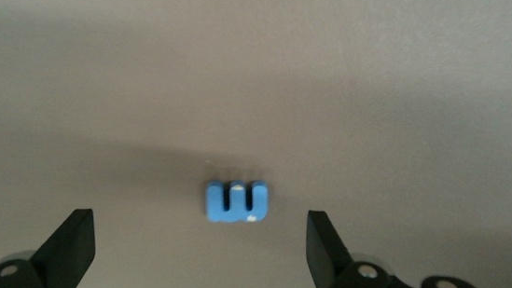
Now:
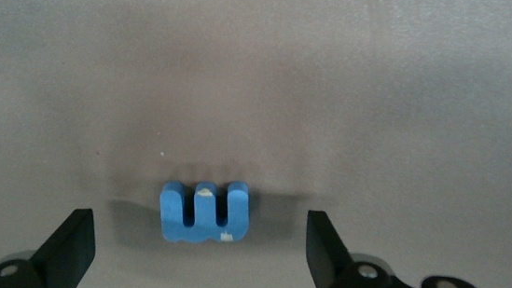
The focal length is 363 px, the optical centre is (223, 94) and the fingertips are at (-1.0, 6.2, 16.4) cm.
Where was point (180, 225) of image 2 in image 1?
[220, 210]
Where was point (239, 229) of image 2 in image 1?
[260, 213]
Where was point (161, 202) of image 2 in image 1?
[207, 194]
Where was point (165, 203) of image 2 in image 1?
[210, 195]
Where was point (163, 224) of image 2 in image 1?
[207, 209]
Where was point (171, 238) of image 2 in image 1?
[212, 219]
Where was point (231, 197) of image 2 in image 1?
[255, 191]
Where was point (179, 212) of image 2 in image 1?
[219, 201]
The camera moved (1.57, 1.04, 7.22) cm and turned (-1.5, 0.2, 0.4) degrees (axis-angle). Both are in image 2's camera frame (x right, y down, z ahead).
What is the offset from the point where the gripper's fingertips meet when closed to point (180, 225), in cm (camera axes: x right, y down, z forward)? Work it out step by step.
Same point in image 1: (220, 210)
Lens distortion: small
With the camera's turn undone = (220, 210) rotated by (1.5, -0.2, -0.4) degrees = (220, 200)
Parallax in x = 220 - 180 = 40 px
Pixels from centre = 220 - 223 = -3 px
Depth = (focal length * move right - pixels from centre * move ahead) / parallax = (363 * 1.57 - (-3) * 7.22) / 40 = (569.91 - (-21.66)) / 40 = 591.57 / 40 = 14.8 cm
Right of the camera = (x - centre x) * depth / focal length = (180 - 223) * 14.8 / 363 = -1.8 cm
Down from the camera = (y - centre y) * depth / focal length = (225 - 94) * 14.8 / 363 = 5.3 cm
Offset = (right, down, depth) - fingertips = (-1.8, 5.3, 14.8) - (-1.0, 6.2, 16.4) = (-0.8, -0.9, -1.6) cm
Is that point where the fingertips would close? maybe
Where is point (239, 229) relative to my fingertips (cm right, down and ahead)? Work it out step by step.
Same point in image 1: (260, 213)
Lens distortion: small
With the camera's turn undone = (260, 213) rotated by (1.5, -0.2, -0.4) degrees = (259, 202)
Parallax in y = 202 - 229 = -27 px
Pixels from centre = 202 - 94 = 108 px
Depth = (focal length * move down - pixels from centre * move ahead) / parallax = (363 * 1.04 - 108 * 7.22) / (-27) = (377.52 - 779.76) / (-27) = -402.24 / (-27) = 14.9 cm
Right of the camera = (x - centre x) * depth / focal length = (239 - 223) * 14.9 / 363 = 0.7 cm
Down from the camera = (y - centre y) * depth / focal length = (229 - 94) * 14.9 / 363 = 5.5 cm
Offset = (right, down, depth) - fingertips = (0.7, 5.5, 14.9) - (-1.0, 6.2, 16.4) = (1.7, -0.7, -1.5) cm
Is that point where the fingertips would close? yes
